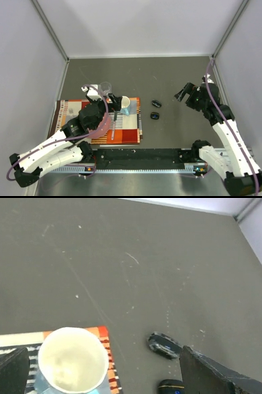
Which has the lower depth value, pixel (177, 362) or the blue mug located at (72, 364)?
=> The blue mug located at (72, 364) is the nearer one.
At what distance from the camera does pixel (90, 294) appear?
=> The camera is 49.7 centimeters from pixel (90, 294).
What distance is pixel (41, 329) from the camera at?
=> About 41.6 centimeters.
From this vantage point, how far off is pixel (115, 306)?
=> It's roughly 50.8 centimeters from the lens.
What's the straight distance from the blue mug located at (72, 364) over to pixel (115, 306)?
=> Around 18.4 centimeters, point to point.
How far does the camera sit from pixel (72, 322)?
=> That's 44.7 centimeters.
